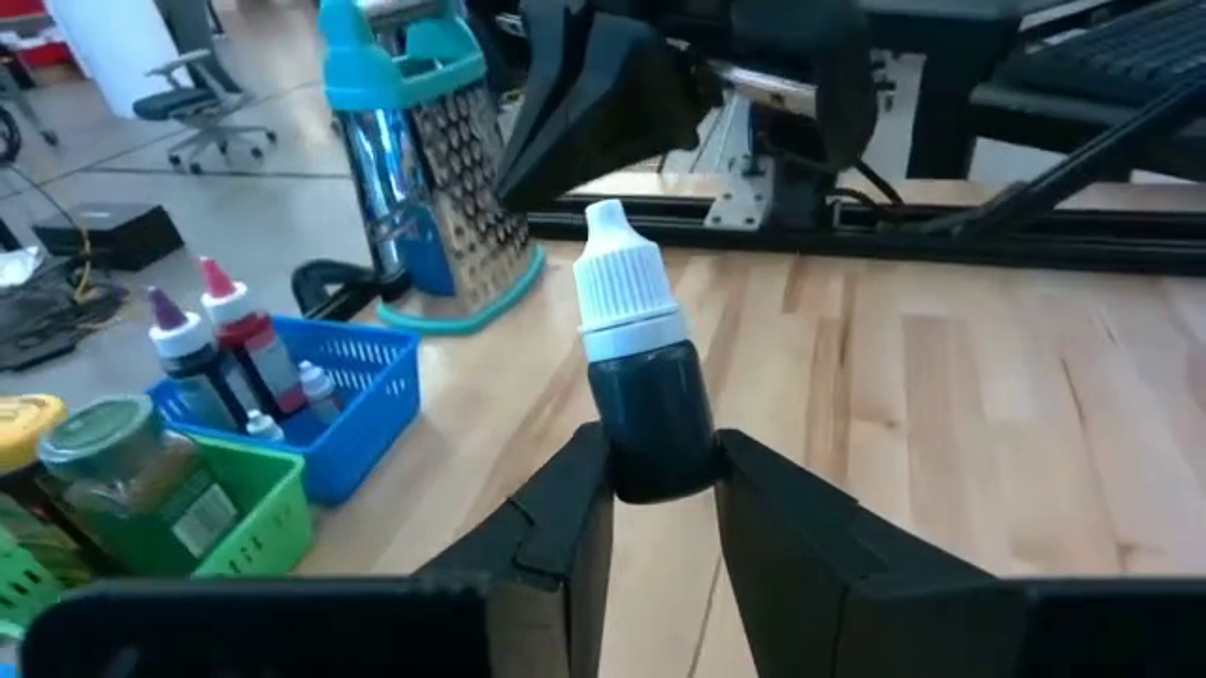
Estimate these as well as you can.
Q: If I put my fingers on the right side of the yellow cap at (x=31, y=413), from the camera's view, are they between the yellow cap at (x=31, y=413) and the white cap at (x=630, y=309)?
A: yes
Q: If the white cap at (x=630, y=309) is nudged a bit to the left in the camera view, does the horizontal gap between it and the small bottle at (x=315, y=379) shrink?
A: yes
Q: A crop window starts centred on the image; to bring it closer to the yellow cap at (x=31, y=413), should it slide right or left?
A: left
